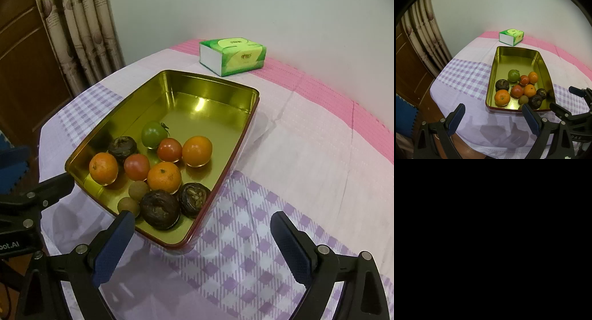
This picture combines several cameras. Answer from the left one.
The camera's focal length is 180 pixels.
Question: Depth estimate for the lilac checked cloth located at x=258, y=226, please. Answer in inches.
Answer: 6.7

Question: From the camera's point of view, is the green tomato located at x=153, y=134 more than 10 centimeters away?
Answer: yes

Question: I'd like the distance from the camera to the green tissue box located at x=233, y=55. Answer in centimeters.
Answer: 31.5

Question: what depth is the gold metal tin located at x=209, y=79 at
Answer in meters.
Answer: 0.260

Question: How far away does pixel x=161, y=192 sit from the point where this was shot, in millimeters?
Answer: 169

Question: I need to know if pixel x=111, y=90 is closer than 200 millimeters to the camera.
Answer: no

